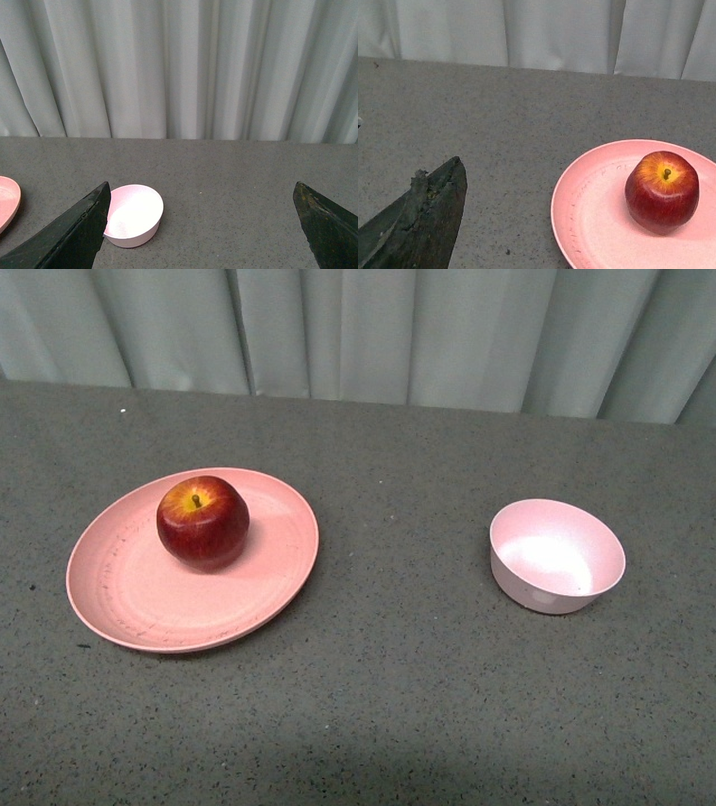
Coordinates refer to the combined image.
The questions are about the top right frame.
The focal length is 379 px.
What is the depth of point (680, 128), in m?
0.59
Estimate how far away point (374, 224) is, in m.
0.07
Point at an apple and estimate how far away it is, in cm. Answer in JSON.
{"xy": [661, 191], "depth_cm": 37.9}
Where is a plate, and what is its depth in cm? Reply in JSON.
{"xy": [604, 247], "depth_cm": 39.5}
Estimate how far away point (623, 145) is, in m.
0.50
